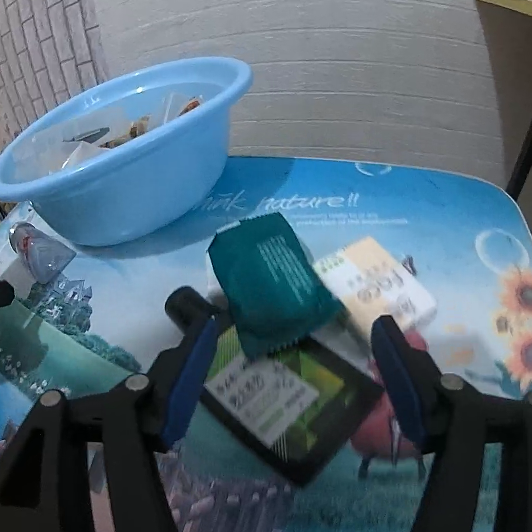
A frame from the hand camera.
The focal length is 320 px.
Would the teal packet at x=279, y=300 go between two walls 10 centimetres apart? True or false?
true
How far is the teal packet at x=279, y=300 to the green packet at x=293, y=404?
The green packet at x=293, y=404 lies at a distance from the teal packet at x=279, y=300 of about 5.0 centimetres.
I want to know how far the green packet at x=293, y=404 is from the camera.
The photo places the green packet at x=293, y=404 at a depth of 12.1 centimetres.
